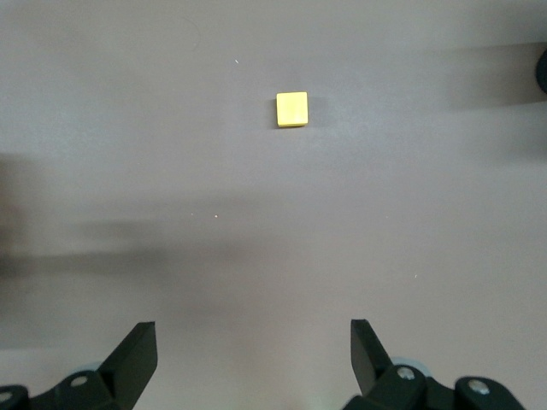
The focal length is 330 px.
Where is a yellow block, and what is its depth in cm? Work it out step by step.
Location: (291, 104)
Endpoints: (291, 92), (292, 126)
Size in the image = √((292 - 291)² + (126 - 92)²) = 34 px
Physical size ≈ 5.3 cm
Distance from the camera = focal length × physical size / size in the image = 330 × 5.3 / 34 = 51.4 cm
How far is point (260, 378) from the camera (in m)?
0.666
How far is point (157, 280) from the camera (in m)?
0.638
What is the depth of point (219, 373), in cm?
66.6
